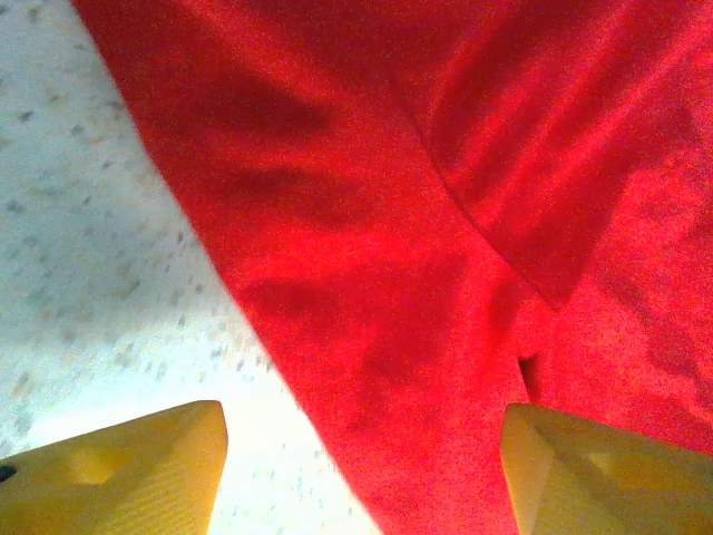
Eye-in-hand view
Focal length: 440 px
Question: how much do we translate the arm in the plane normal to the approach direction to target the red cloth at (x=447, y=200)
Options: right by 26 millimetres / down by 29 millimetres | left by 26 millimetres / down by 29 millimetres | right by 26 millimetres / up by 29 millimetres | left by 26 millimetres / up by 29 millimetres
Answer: right by 26 millimetres / up by 29 millimetres

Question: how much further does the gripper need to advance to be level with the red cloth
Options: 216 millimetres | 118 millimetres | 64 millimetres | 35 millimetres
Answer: 64 millimetres

